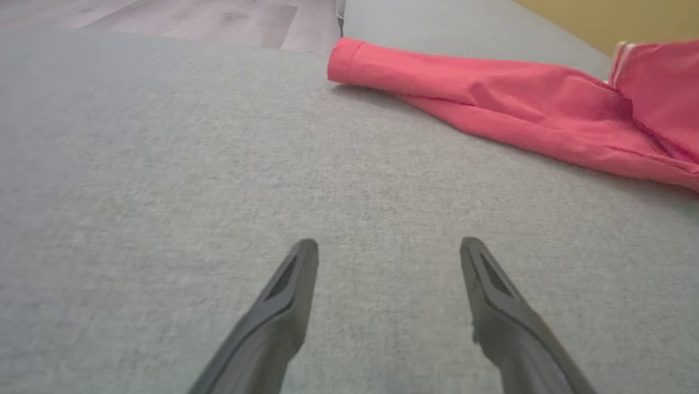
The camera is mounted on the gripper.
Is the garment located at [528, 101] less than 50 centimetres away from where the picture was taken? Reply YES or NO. YES
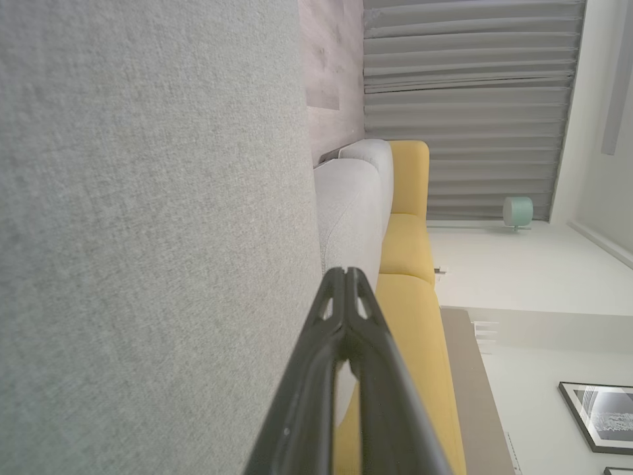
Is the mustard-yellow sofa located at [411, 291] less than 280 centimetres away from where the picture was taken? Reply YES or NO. YES
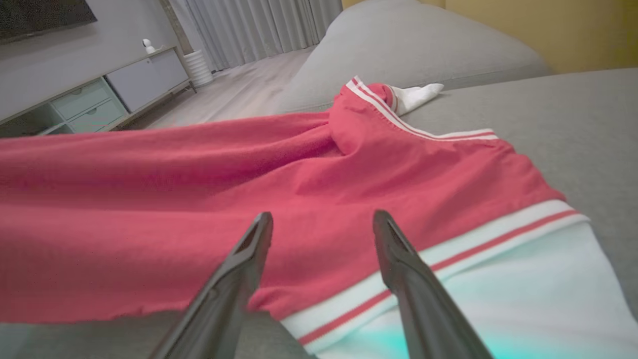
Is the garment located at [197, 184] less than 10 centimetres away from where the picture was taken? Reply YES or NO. NO
